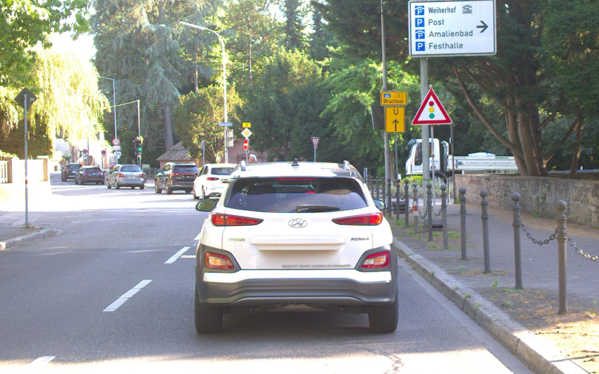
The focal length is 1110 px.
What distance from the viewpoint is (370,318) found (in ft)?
32.0

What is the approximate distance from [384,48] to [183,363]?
26.3 metres

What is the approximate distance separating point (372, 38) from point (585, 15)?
13.8 metres

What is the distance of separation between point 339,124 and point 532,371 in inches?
2392

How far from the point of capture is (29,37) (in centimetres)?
2872

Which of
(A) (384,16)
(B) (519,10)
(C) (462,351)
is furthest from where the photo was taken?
(A) (384,16)

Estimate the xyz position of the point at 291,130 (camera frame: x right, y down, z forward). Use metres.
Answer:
(-0.49, -3.50, 69.43)

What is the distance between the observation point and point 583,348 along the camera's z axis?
8.61 meters

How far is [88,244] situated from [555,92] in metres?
13.8

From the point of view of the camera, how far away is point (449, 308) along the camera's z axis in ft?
39.3

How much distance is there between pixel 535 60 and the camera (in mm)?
30633

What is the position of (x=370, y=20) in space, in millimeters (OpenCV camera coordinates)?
(2134, -4997, 33356)

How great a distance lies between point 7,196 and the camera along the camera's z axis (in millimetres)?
40732

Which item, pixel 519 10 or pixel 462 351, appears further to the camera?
pixel 519 10

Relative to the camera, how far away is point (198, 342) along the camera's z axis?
9525 mm

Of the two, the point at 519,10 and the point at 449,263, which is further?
the point at 519,10

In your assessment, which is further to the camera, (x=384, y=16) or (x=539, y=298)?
(x=384, y=16)

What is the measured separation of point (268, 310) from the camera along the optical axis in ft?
31.6

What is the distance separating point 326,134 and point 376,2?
35.9 metres

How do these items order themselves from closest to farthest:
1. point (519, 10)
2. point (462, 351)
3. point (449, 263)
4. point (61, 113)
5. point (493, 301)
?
point (462, 351) → point (493, 301) → point (449, 263) → point (519, 10) → point (61, 113)

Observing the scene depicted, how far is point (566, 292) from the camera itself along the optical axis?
1201 centimetres

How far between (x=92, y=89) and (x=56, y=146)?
14.1 ft

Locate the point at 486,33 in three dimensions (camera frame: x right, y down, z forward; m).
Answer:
(3.99, -3.26, 23.53)
